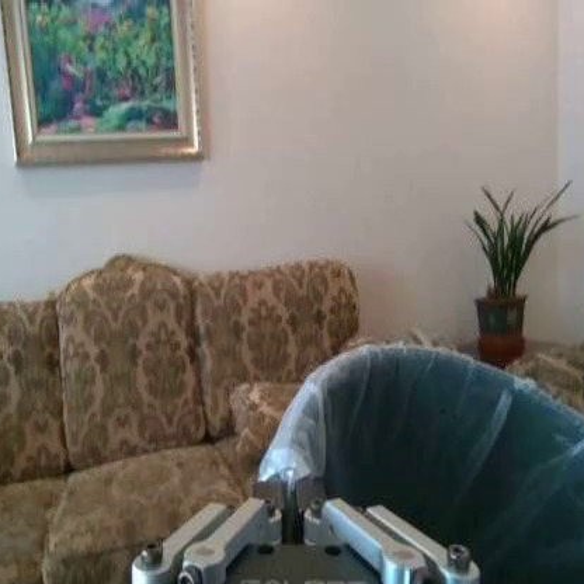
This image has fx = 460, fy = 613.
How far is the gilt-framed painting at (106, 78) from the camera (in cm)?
193.7
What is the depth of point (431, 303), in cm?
262.2
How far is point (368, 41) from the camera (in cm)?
239.4
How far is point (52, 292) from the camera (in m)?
2.000
